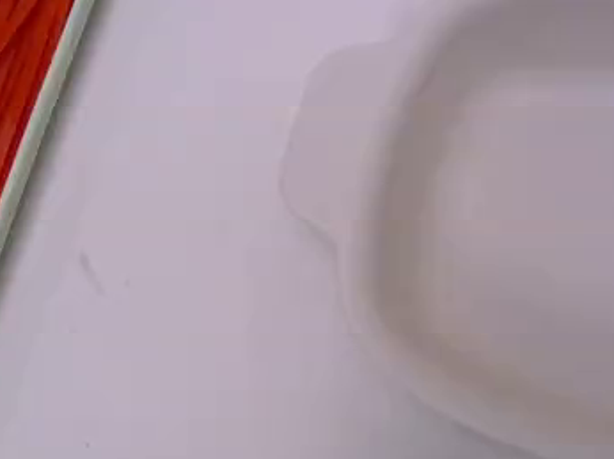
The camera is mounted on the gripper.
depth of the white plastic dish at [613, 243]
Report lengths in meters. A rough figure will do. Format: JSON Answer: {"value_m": 0.23}
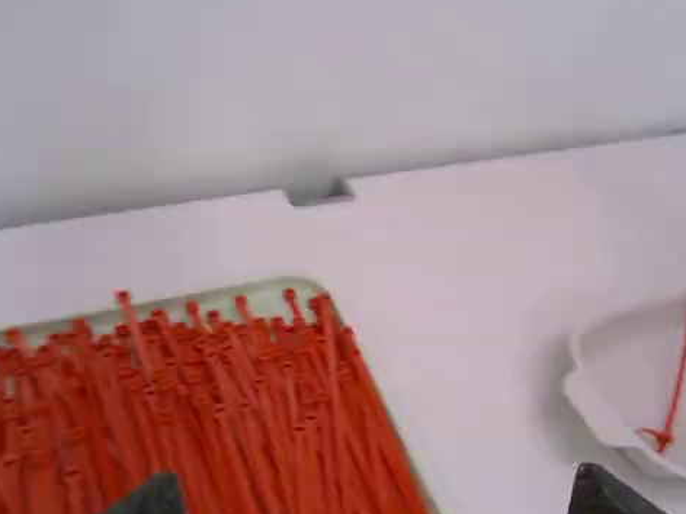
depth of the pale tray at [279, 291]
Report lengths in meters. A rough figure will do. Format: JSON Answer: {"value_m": 0.46}
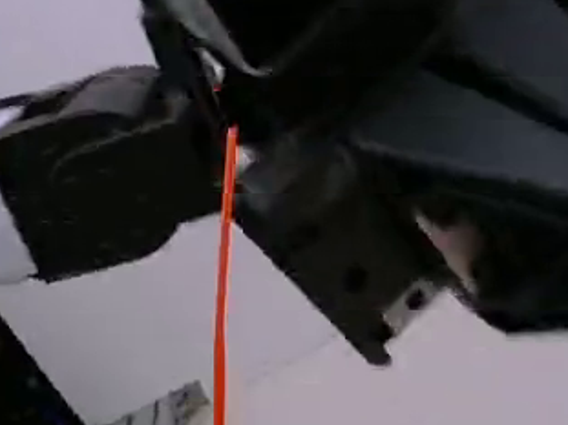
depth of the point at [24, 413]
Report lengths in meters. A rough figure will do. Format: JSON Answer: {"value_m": 1.79}
